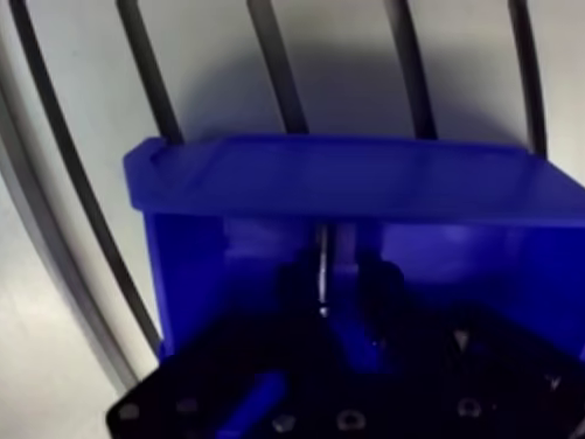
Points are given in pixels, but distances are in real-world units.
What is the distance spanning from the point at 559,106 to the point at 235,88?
136mm

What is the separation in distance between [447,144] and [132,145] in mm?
128

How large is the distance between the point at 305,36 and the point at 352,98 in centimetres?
3.0

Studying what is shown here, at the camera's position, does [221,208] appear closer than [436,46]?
Yes

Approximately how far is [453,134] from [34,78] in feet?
0.592

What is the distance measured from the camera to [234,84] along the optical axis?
167mm

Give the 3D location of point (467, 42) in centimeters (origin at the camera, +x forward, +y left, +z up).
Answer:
(15.5, -6.9, 6.8)

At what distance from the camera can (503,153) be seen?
15.8 cm

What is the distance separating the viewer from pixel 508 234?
184 millimetres

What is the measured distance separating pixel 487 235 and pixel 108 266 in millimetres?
178

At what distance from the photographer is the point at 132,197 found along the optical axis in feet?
0.383

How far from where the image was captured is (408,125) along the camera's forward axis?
17.0 cm

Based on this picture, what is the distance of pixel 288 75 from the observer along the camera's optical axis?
0.167m

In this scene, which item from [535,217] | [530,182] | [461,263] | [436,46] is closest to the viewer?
[535,217]

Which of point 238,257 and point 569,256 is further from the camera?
point 238,257

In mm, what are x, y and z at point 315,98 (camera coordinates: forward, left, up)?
(168, -9, 46)

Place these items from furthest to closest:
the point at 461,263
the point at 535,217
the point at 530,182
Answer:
the point at 461,263 > the point at 530,182 > the point at 535,217

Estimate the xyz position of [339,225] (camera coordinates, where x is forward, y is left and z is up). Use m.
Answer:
(0.185, -0.019, -0.003)

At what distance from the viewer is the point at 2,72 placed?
0.165 metres

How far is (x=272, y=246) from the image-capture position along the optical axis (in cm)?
19.2

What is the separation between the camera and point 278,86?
0.170 metres

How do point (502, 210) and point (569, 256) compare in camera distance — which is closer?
point (502, 210)

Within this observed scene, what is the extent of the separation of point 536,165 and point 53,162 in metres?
0.204
